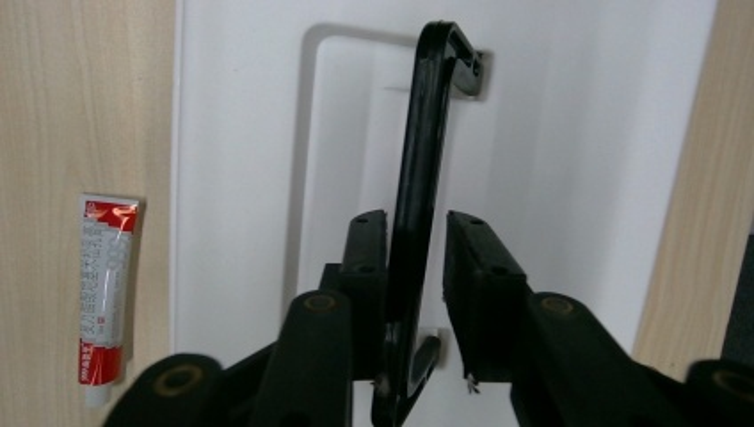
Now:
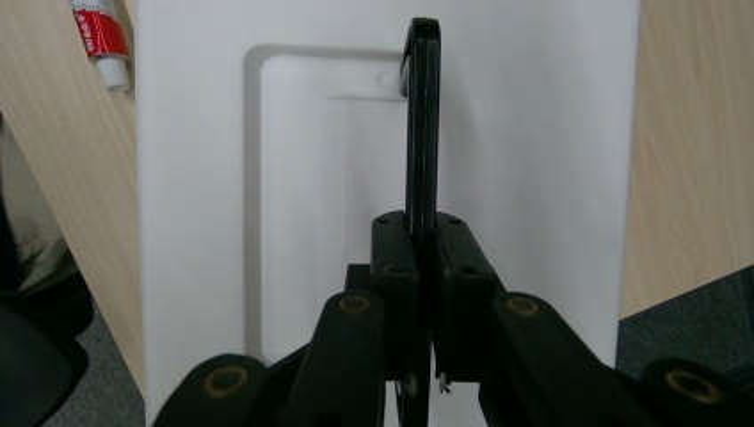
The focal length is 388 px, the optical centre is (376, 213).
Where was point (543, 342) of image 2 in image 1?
on the gripper
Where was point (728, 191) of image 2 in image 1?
out of view
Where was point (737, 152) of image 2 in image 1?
out of view
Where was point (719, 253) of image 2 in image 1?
out of view
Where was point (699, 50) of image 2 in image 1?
out of view
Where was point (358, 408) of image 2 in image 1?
on the gripper
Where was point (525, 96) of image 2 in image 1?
out of view
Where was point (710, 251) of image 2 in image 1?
out of view
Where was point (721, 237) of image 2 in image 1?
out of view
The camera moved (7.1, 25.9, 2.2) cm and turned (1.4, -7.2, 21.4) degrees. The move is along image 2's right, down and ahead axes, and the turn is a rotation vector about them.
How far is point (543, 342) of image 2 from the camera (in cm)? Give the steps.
Same point in image 1: it moves with the camera, so can't triangulate
Estimated depth ≈ 6.0 cm
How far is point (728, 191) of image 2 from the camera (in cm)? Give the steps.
Same point in image 1: out of view, so can't triangulate
Estimated depth ≈ 32.5 cm
